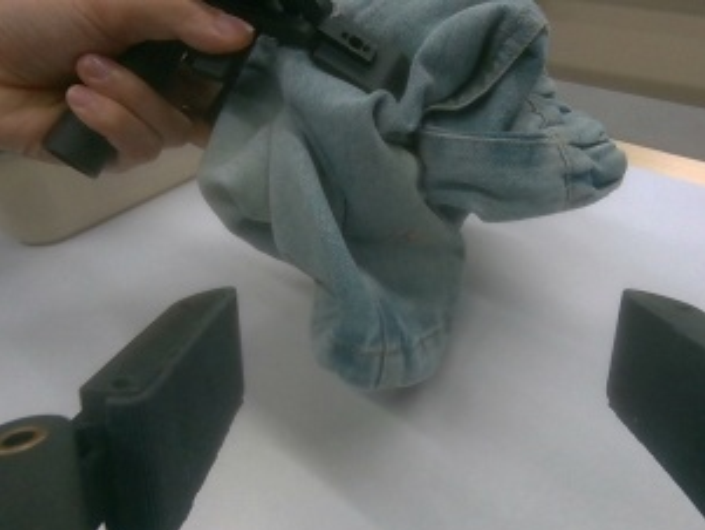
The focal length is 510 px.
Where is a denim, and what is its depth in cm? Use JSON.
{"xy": [387, 200], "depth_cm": 21.4}
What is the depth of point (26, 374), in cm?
29.6
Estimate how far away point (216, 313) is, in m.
0.086
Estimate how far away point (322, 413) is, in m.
0.273
